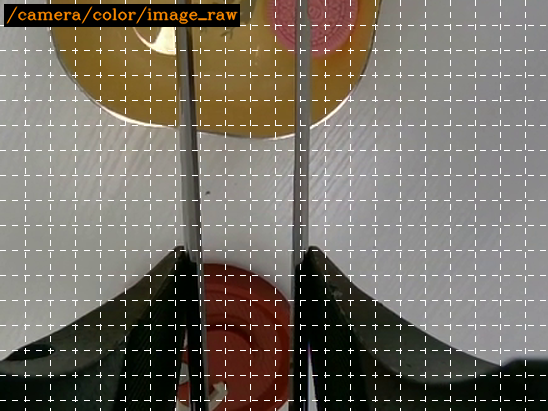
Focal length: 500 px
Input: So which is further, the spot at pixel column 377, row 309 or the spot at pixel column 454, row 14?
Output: It's the spot at pixel column 454, row 14.
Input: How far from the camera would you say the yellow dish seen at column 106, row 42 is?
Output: The yellow dish seen at column 106, row 42 sits about 23.0 cm away.
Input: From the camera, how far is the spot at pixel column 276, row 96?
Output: I'd say 24.2 cm.
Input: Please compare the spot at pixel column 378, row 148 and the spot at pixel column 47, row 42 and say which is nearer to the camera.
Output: The spot at pixel column 47, row 42 is the nearer one.
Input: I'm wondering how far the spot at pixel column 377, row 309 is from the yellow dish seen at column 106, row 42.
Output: Estimated: 19.3 cm.
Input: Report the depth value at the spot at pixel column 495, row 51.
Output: It's roughly 26.2 cm from the lens.
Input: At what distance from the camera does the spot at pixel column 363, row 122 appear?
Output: It's about 27.0 cm away.
